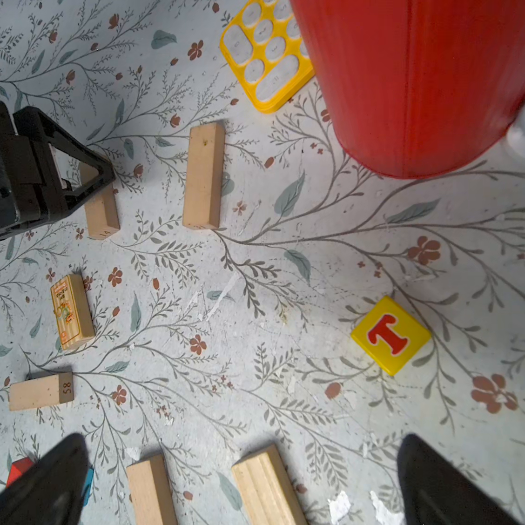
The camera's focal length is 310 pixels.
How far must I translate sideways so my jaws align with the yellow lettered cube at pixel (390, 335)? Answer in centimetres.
right 7.9 centimetres
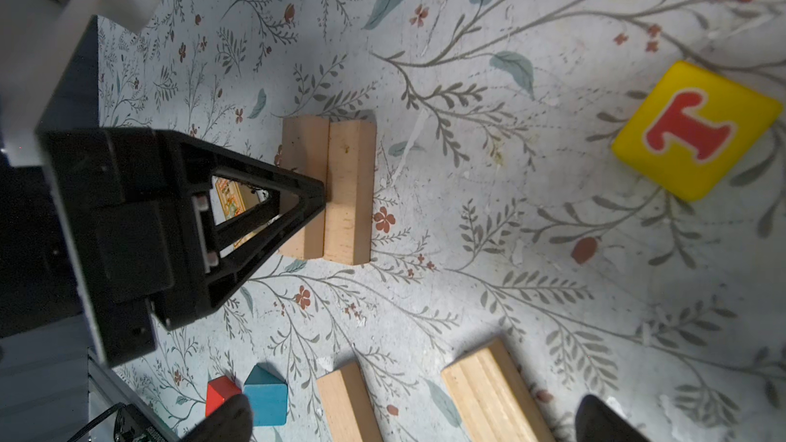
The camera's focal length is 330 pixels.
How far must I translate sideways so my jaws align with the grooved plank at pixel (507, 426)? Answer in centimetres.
right 3.9 centimetres
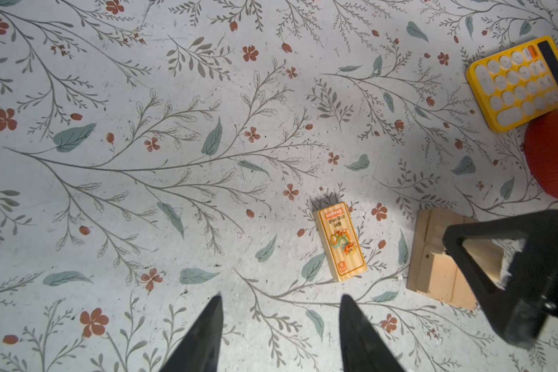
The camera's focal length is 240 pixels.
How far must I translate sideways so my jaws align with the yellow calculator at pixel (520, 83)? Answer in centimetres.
right 29.9 centimetres
